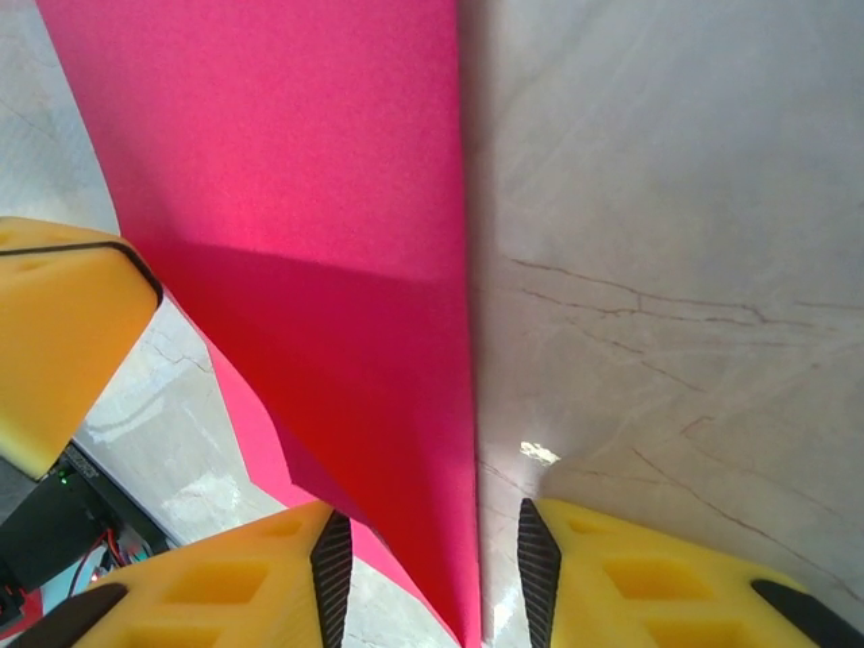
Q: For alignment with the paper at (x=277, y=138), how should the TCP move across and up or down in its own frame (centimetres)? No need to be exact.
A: left by 3 and up by 6
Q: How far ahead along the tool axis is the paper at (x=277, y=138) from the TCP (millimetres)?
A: 24
